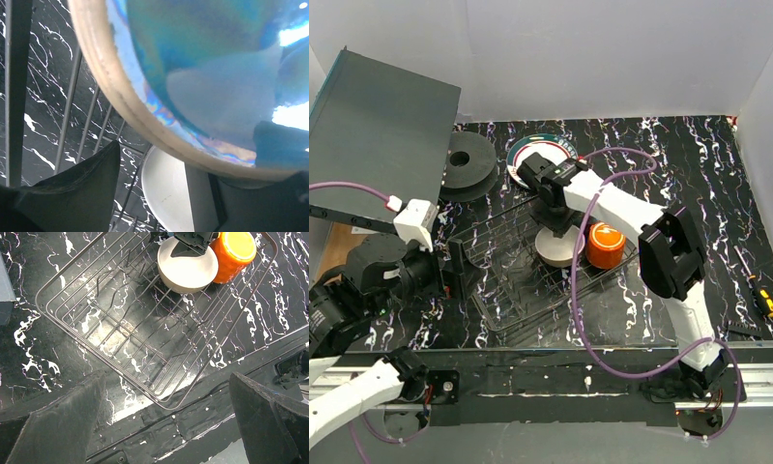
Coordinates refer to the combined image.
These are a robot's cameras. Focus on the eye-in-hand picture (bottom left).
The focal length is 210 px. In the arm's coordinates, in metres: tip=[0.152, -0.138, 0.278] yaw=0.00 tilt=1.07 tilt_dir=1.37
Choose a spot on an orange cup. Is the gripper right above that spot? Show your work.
Orange cup: pixel (232, 254)
Spot straight below the gripper: (118, 380)
Offset right in the image ≈ 0.183 m
Offset up in the image ≈ 0.233 m
Image right, in the arm's axes = (cos(yaw), sin(yaw)) = (cos(0.00), sin(0.00)) = (1.000, 0.000)
Image up, in the arm's axes = (-sin(yaw), cos(yaw)) = (0.000, 1.000)
Move = offset right · image right + offset up · image up = 0.183 · (1.000, 0.000) + 0.233 · (0.000, 1.000) = (0.183, 0.233) m
New position = tip + move = (0.152, -0.138) + (0.183, 0.233) = (0.335, 0.095) m
Length of the move = √(0.183² + 0.233²) = 0.296 m
Lined up (within 0.02 m)? 0.296 ≥ 0.02, so no
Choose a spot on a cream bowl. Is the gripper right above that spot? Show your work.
Cream bowl: pixel (188, 268)
Spot straight below the gripper: (118, 380)
Offset right in the image ≈ 0.104 m
Offset up in the image ≈ 0.199 m
Image right, in the arm's axes = (cos(yaw), sin(yaw)) = (cos(0.00), sin(0.00)) = (1.000, 0.000)
Image up, in the arm's axes = (-sin(yaw), cos(yaw)) = (0.000, 1.000)
Move = offset right · image right + offset up · image up = 0.104 · (1.000, 0.000) + 0.199 · (0.000, 1.000) = (0.104, 0.199) m
New position = tip + move = (0.152, -0.138) + (0.104, 0.199) = (0.256, 0.061) m
Length of the move = √(0.104² + 0.199²) = 0.225 m
Lined up (within 0.02 m)? 0.225 ≥ 0.02, so no
